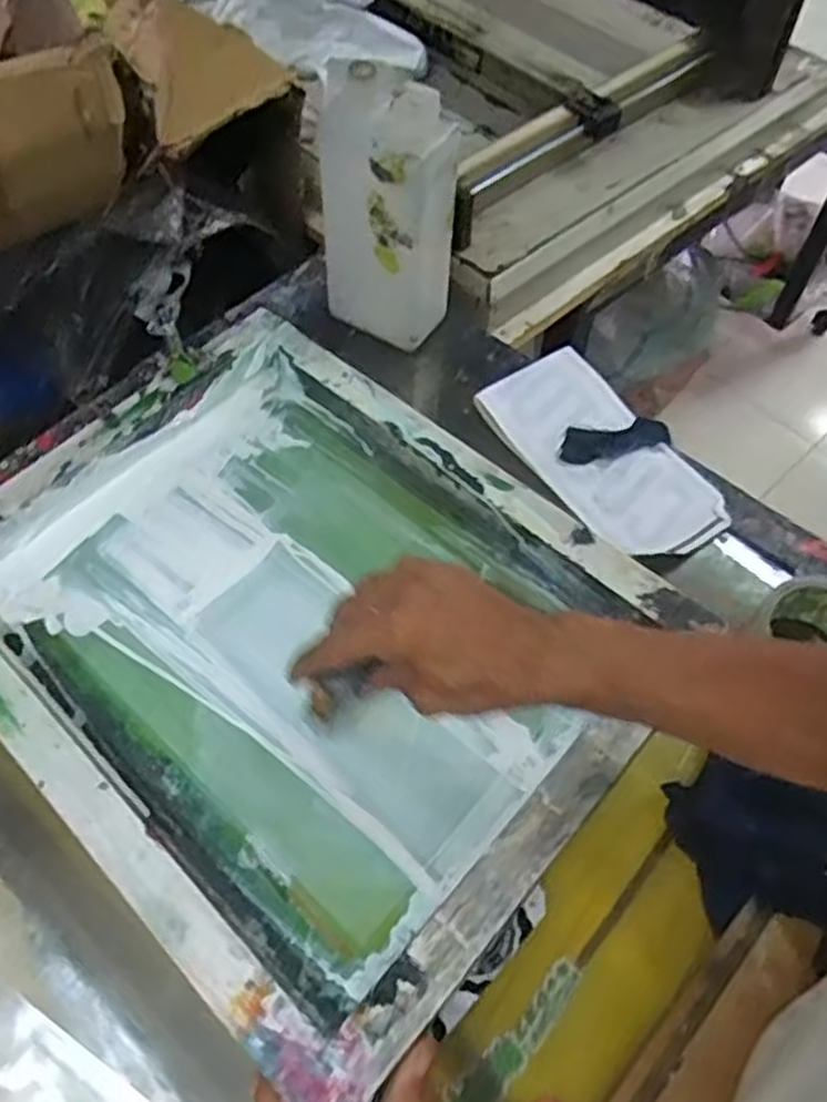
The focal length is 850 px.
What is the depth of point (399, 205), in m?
0.656
